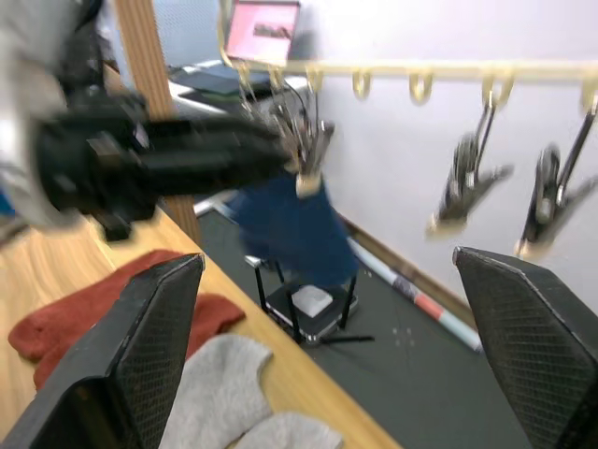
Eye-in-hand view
I'm trying to tell which is farther from the camera, the spot at <43, 325> or the spot at <52, 200>.
Answer:
spot at <43, 325>
The spot at <91, 213> — depth? In metres, please.
Answer:
0.158
Is the spot at <160, 318> in excess of 0.2 meters from the lens?
Answer:
No
How far into the scene is the spot at <188, 301>, counting from the camera? In metres, please.
Answer:
0.092
Determine whether the spot at <317, 314> is located at a distance greater than 2 meters from the camera.
Answer:
No
